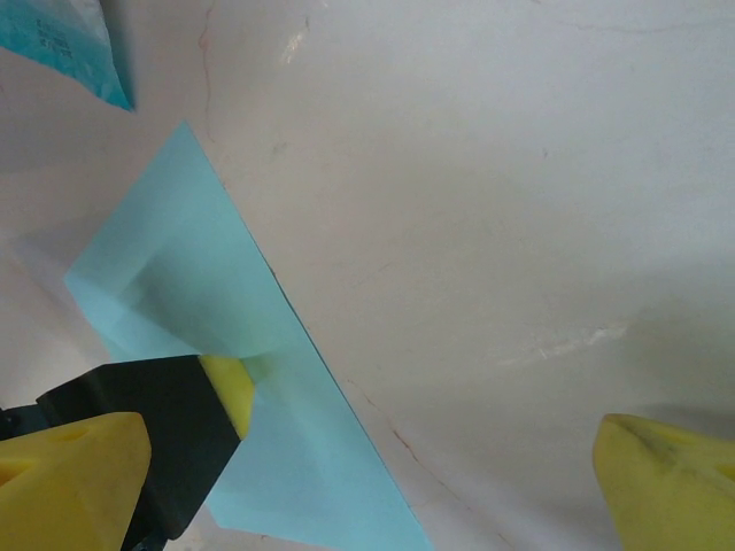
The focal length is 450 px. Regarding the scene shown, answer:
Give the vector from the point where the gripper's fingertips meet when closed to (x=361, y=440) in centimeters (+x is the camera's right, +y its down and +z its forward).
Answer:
(-0.3, 2.9, 7.8)

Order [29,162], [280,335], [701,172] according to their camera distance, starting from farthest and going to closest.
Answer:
1. [29,162]
2. [280,335]
3. [701,172]

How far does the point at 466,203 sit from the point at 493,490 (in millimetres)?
94

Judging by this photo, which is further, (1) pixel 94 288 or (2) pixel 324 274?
(1) pixel 94 288

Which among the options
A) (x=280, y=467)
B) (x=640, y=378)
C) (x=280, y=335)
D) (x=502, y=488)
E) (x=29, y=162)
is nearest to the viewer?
(x=640, y=378)

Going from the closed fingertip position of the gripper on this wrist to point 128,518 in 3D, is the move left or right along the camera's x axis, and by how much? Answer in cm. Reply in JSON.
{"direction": "left", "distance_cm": 4.9}

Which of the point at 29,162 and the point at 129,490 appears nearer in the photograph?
the point at 129,490

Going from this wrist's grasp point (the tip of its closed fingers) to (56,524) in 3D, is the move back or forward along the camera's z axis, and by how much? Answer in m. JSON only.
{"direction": "back", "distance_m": 0.024}

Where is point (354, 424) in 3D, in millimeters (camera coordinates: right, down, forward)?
(-4, 56, 170)

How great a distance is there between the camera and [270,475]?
0.753 ft

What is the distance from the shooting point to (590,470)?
119mm

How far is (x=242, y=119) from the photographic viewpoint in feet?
0.453

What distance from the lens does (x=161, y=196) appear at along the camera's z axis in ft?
0.594

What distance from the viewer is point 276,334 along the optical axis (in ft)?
0.573

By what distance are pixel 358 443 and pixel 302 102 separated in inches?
4.86

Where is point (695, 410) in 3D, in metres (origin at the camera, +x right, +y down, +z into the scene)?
(0.072, 0.029, 0.097)

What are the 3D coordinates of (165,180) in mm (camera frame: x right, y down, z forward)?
(-78, -37, 175)

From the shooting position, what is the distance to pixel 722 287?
0.085 meters

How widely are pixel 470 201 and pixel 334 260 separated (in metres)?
0.049

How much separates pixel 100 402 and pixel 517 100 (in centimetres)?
14.3

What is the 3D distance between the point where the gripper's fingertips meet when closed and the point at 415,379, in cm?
5.0

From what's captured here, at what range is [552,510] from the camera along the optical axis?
5.18 inches

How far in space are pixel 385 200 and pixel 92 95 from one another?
140 millimetres

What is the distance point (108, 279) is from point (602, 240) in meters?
0.242

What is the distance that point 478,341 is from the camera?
0.122 m

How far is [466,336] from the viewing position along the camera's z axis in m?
0.124

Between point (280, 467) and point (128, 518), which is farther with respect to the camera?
point (280, 467)
